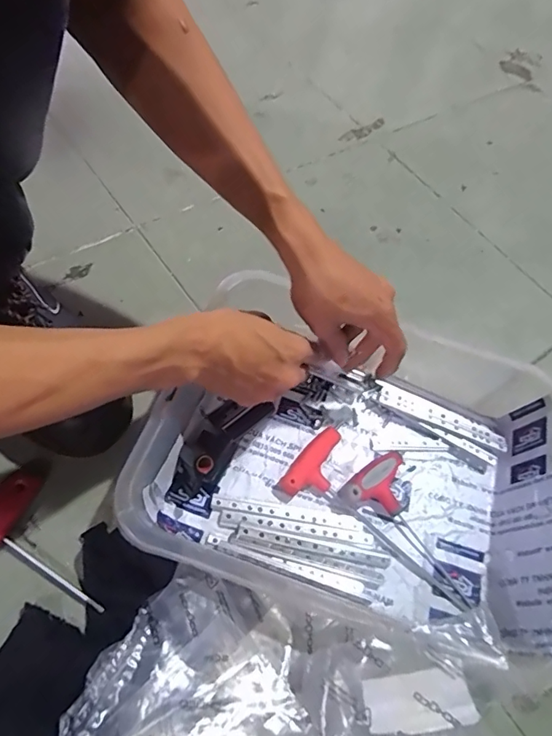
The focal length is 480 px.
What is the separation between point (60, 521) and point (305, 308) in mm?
271

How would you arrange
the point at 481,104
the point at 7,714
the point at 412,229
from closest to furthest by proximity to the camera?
the point at 7,714 < the point at 412,229 < the point at 481,104

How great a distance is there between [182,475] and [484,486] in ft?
0.933

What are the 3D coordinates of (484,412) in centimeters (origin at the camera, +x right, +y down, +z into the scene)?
(21.5, 4.6, 49.9)

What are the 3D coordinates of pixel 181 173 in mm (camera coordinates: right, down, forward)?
(-121, -247, 615)

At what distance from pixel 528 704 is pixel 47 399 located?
1.369 feet

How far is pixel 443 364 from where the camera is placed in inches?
20.01

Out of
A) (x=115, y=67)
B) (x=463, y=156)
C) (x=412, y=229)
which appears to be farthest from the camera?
(x=463, y=156)

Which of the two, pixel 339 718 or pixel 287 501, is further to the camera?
pixel 287 501

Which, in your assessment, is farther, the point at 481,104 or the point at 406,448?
the point at 481,104

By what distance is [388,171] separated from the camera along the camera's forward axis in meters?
0.710

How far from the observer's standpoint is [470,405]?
506 mm

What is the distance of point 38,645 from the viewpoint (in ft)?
1.113

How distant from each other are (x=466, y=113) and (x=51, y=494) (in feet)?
2.741

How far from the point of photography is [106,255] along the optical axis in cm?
55.4

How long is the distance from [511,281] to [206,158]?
0.448 m

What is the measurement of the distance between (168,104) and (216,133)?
0.131 feet

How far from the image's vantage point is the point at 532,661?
33.2 centimetres

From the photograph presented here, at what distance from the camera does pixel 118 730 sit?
277 millimetres

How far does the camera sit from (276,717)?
0.300m

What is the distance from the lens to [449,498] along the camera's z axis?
45.3 centimetres

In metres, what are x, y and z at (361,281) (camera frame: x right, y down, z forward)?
(0.068, -0.070, 0.389)

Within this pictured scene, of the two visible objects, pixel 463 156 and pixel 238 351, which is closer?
pixel 238 351
